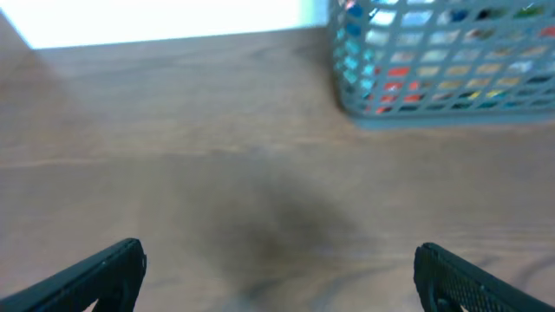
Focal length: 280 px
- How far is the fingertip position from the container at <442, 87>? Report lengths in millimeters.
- about 365 millimeters
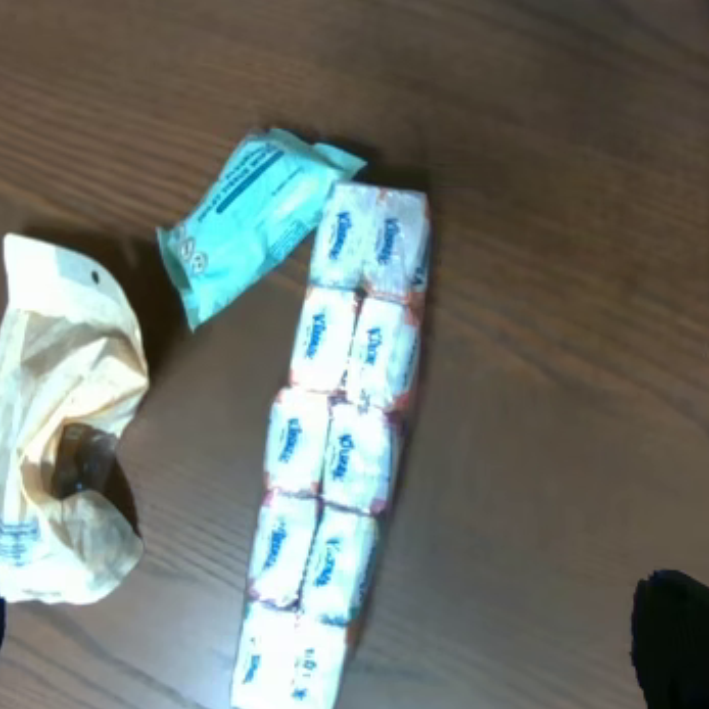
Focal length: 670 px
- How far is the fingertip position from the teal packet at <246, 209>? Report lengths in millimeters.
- about 300 millimeters
